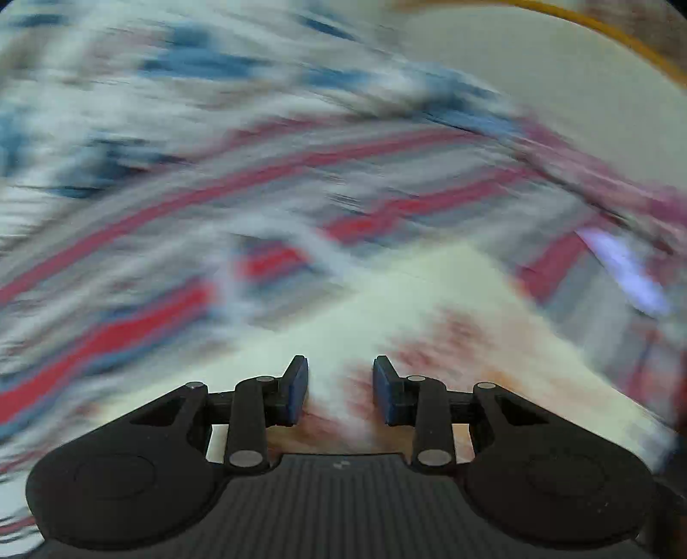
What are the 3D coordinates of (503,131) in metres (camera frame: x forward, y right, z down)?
(0.588, 0.362, -0.346)

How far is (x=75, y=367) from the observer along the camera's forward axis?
18.1 cm

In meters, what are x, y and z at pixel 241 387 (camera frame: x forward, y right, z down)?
(0.096, -0.031, 0.032)

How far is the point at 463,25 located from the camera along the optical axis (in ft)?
2.724

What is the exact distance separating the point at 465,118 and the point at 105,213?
0.692 meters

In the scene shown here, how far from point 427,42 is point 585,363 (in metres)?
1.288

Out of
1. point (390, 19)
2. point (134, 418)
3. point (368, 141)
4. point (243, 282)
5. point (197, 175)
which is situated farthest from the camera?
point (390, 19)

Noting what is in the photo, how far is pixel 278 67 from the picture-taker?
527mm

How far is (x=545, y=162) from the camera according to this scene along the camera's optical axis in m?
0.498

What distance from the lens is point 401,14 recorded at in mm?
1008

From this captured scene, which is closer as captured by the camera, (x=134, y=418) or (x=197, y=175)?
(x=134, y=418)

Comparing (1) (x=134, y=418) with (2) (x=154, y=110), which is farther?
(2) (x=154, y=110)

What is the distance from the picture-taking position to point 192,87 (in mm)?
419

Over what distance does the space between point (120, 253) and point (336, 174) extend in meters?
0.276

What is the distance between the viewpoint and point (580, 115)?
0.636 metres

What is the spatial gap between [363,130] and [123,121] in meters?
0.409

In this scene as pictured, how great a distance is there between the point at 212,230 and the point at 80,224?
212 mm

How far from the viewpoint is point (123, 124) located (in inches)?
14.23

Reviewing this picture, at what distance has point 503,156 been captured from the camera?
0.509 meters

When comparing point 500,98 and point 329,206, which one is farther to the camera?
point 500,98

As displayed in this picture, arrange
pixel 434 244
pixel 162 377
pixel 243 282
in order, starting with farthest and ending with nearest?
pixel 434 244, pixel 243 282, pixel 162 377

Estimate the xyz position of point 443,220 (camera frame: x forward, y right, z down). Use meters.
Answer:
(0.339, 0.114, -0.074)

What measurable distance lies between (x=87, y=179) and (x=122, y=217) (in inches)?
4.52
